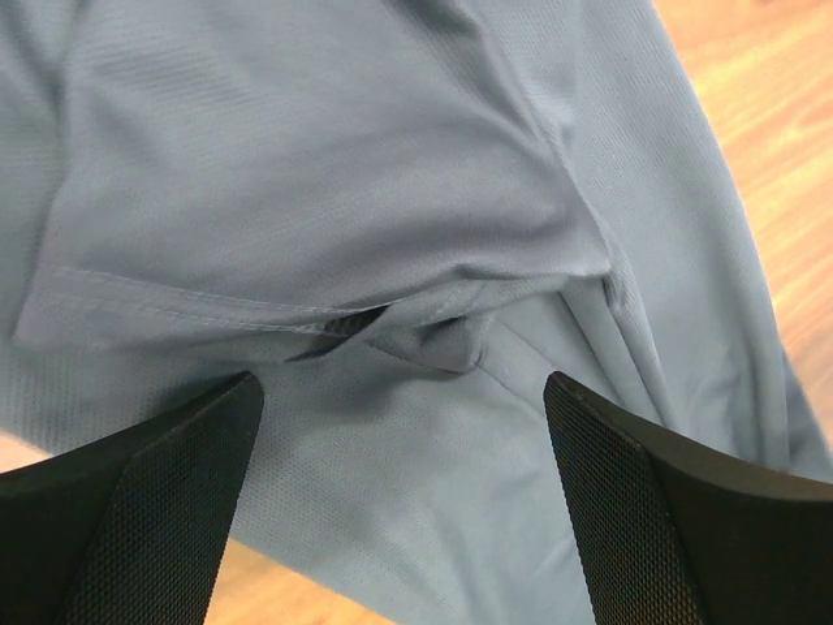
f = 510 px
gripper tip distance to the grey cloth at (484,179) (centimetres)	6.9
